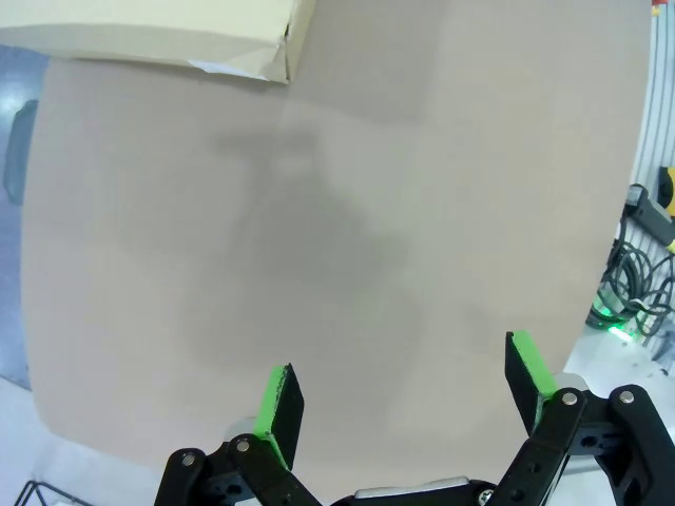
How far away from the viewer does pixel <603, 348> sit? around 46.6 centimetres
Compute the depth of the box near <159, 32> in camera coordinates. around 15.9 centimetres
Could you estimate how far pixel <258, 391> is from the camera? around 34.9 centimetres
If I'm looking through this camera, how far away is pixel <50, 397>? around 32.7 centimetres
From the camera, how far is pixel <537, 56>? around 29.0 centimetres
For this image, is the camera closer to pixel <547, 475> or not, when compared with pixel <486, 86>? yes
Tell me the distance from the camera to pixel <426, 319>. around 34.8 centimetres
Distance from the box near <159, 32> to pixel <603, 348>? around 62.8 centimetres
